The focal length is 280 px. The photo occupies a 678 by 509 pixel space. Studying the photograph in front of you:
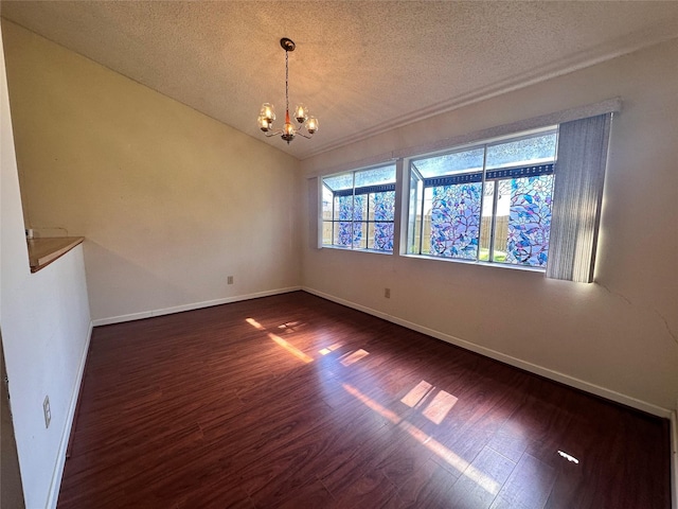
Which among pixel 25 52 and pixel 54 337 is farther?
pixel 25 52

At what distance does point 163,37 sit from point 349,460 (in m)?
3.74

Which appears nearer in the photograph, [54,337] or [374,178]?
[54,337]

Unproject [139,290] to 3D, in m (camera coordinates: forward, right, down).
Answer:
(3.64, -2.61, 0.46)

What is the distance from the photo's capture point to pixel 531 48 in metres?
1.98

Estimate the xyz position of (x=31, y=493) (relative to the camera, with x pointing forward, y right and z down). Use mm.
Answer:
(1023, -1133, 879)

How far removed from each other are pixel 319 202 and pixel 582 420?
3.93m

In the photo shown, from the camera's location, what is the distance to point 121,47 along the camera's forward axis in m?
2.84

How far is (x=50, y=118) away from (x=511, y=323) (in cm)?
515

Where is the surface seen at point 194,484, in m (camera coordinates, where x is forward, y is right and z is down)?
(1.38, -0.72, 1.14)

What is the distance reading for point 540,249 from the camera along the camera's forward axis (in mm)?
2414

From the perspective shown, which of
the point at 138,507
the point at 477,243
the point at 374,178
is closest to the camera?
the point at 138,507

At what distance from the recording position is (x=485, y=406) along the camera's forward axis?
1.98m

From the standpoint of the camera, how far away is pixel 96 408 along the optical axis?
6.32 ft

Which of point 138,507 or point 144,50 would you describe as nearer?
point 138,507

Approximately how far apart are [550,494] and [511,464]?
0.18 meters

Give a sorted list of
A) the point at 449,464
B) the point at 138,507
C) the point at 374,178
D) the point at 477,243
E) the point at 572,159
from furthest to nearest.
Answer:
the point at 374,178
the point at 477,243
the point at 572,159
the point at 449,464
the point at 138,507

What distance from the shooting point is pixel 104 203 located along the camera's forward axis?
3338 mm

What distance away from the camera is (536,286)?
236 cm

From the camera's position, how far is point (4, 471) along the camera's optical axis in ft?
2.94

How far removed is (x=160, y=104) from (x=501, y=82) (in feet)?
12.9

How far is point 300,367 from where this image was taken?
8.16ft

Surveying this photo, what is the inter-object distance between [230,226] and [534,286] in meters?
3.95
